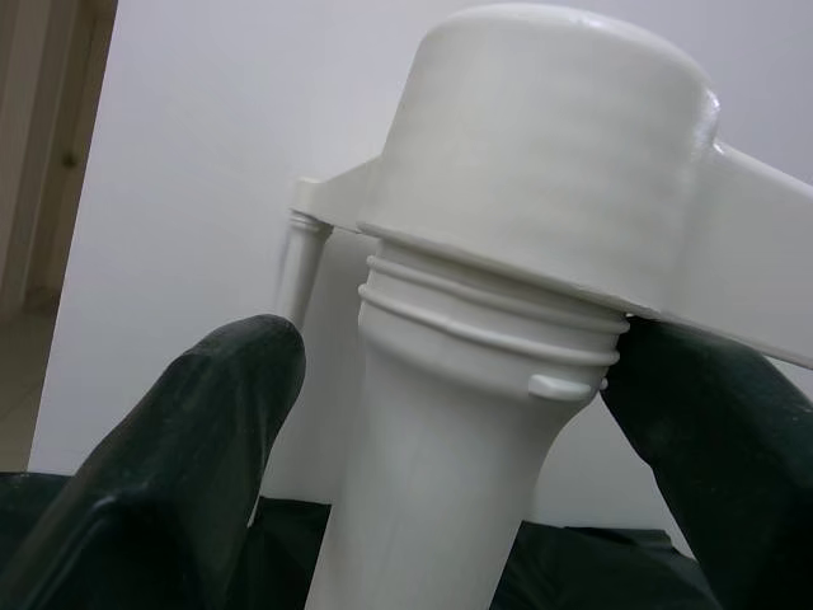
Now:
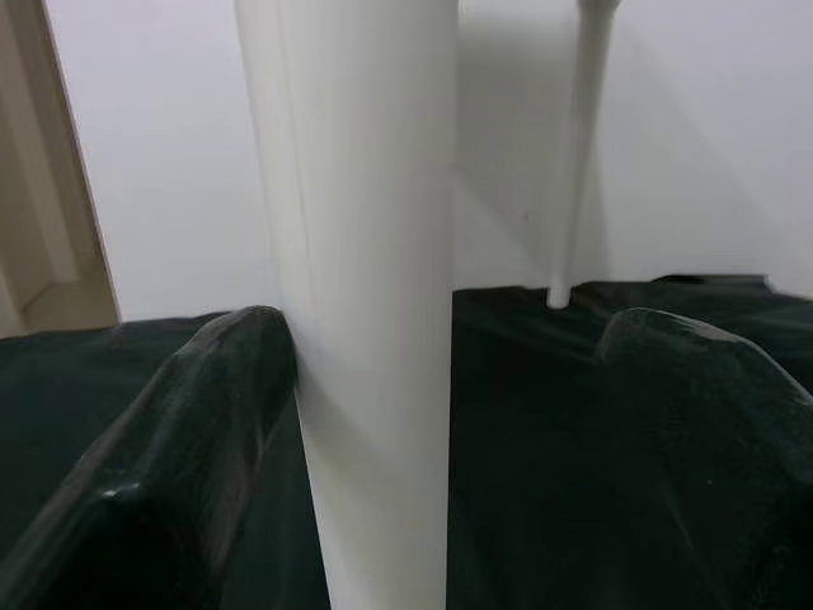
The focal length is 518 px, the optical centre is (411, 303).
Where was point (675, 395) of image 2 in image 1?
on the gripper
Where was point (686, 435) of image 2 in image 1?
on the gripper
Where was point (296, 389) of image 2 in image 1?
on the gripper
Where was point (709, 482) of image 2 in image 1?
on the gripper
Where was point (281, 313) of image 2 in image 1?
on the gripper
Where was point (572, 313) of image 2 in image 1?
hidden
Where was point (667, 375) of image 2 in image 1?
on the gripper
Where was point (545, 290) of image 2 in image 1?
hidden
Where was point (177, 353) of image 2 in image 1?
on the gripper
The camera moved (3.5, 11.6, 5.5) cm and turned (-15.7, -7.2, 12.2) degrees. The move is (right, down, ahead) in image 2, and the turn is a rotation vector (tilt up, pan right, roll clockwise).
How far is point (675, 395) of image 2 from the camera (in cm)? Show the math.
Same point in image 1: it moves with the camera, so can't triangulate
Estimated depth ≈ 7.6 cm
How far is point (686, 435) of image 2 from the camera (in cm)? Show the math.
Same point in image 1: it moves with the camera, so can't triangulate
Estimated depth ≈ 7.3 cm
